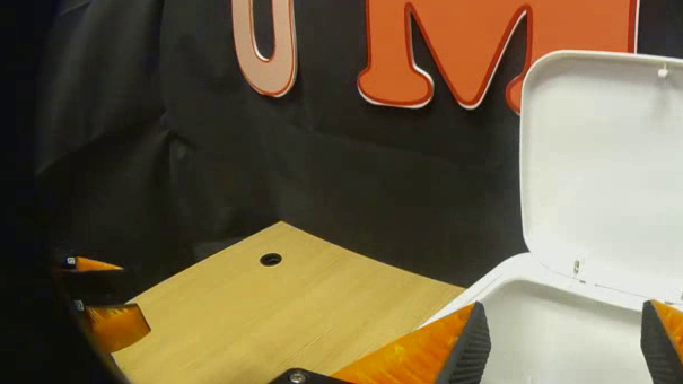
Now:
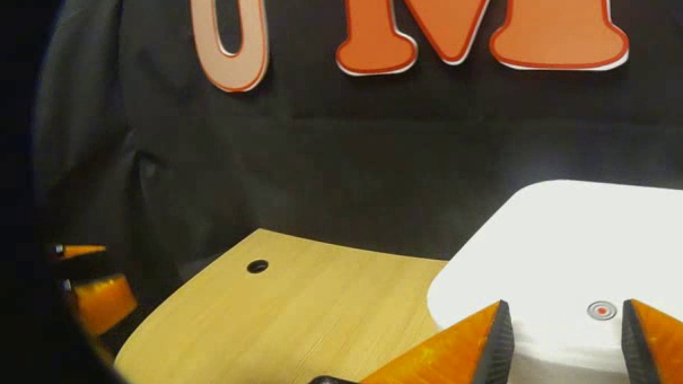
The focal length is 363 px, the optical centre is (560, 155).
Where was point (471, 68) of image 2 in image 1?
[487, 113]
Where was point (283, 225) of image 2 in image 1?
[304, 223]
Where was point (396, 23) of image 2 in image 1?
[414, 57]
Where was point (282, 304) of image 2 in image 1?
[287, 300]
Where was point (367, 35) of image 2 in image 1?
[385, 66]
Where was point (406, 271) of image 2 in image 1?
[415, 290]
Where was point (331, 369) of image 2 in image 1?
[311, 366]
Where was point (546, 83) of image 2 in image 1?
hidden
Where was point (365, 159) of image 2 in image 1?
[382, 182]
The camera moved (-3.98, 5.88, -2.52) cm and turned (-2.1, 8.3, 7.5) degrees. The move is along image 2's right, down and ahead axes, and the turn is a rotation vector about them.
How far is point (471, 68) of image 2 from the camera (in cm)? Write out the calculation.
Same point in image 1: (487, 113)
Lens distortion: too large to triangulate
Estimated depth ≈ 38.9 cm
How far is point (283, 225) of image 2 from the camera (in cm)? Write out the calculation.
Same point in image 1: (304, 223)
Lens distortion: too large to triangulate
Estimated depth ≈ 60.9 cm
